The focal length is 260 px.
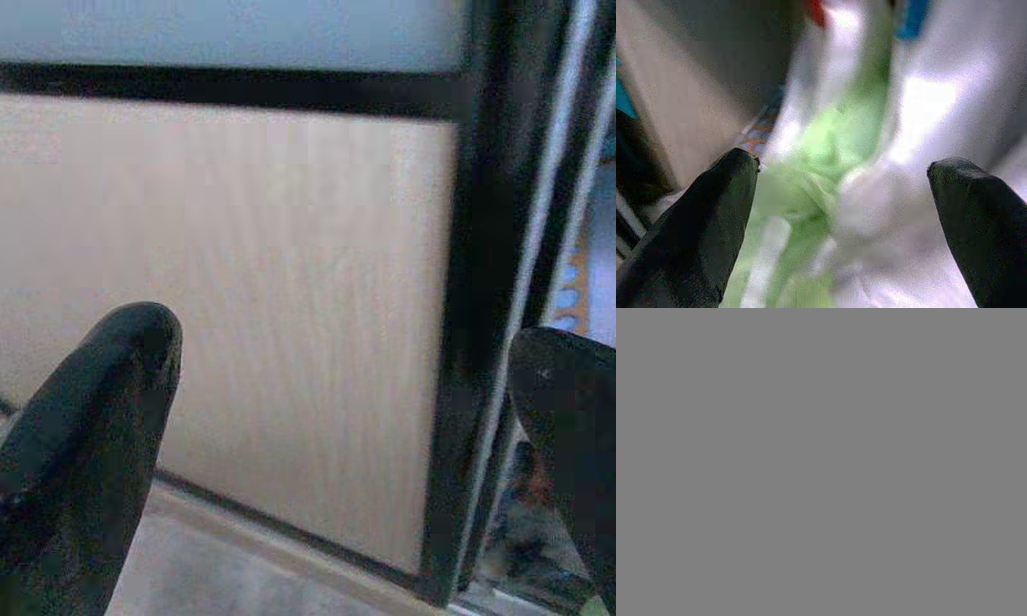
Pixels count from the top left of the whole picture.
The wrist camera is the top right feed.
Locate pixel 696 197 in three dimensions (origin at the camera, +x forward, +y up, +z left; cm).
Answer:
(6.6, -1.2, 3.2)

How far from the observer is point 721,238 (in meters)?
0.068

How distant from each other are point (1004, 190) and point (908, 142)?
0.070 m

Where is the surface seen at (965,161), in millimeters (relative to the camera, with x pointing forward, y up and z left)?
(90, -4, -50)

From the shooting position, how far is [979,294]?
73 millimetres

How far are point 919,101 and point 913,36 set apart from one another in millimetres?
31

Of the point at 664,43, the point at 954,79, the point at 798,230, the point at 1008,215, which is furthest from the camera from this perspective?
the point at 664,43

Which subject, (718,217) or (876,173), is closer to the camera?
(718,217)

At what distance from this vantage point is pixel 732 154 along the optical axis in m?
0.090

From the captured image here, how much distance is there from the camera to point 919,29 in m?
0.119

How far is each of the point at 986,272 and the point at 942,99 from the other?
8.8 centimetres

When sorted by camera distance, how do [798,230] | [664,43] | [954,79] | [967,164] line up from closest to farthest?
1. [967,164]
2. [954,79]
3. [798,230]
4. [664,43]

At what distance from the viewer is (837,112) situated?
0.156m

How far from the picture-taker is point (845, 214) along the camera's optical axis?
0.152 metres

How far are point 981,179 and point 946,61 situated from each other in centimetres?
7.5

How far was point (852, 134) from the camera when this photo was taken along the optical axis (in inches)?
6.17

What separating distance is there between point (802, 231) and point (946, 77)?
157mm

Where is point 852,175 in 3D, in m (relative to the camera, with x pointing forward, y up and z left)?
(0.148, -0.013, -0.018)

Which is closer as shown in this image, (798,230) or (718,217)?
(718,217)

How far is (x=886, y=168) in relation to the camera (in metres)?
0.141

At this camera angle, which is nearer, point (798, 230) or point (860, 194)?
point (860, 194)

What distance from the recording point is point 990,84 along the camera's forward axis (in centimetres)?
12.8

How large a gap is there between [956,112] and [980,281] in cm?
8.7
